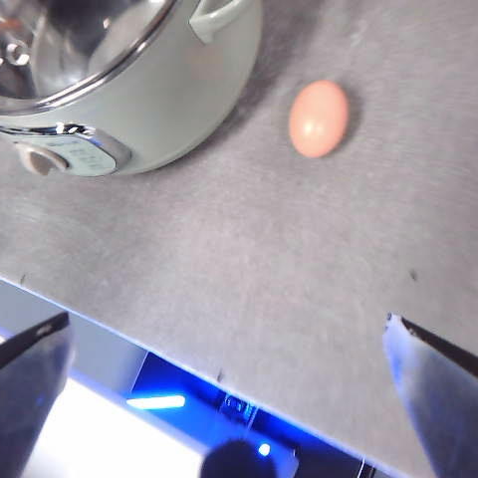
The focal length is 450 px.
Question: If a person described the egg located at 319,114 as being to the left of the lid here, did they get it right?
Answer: No

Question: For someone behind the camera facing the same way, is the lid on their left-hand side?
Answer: Yes

